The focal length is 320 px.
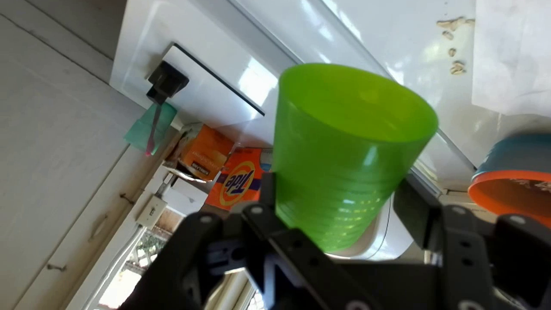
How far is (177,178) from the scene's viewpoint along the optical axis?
1.246 m

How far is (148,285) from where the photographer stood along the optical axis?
85 mm

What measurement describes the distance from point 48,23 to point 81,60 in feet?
0.495

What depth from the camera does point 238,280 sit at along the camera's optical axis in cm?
141.2

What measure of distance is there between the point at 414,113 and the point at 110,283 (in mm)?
1319

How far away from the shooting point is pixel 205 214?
11.7 centimetres

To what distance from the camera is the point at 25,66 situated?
42.31 inches

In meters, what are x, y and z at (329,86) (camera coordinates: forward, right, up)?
(0.174, 0.028, 0.039)

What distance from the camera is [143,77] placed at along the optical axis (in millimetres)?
766

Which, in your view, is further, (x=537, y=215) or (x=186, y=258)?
(x=537, y=215)

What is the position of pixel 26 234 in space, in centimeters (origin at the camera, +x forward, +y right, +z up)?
(106.6, -84.9, -26.3)

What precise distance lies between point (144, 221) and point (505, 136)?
1.141 metres

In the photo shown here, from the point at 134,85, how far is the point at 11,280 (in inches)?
31.36

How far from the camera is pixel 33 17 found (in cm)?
108.5

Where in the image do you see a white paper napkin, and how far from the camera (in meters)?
[512,56], 0.250 meters

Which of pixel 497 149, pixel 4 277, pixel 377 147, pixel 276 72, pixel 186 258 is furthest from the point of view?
pixel 4 277

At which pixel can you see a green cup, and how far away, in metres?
(345,172), 0.130 metres

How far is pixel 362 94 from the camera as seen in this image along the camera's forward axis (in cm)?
17.5

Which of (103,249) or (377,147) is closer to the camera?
(377,147)
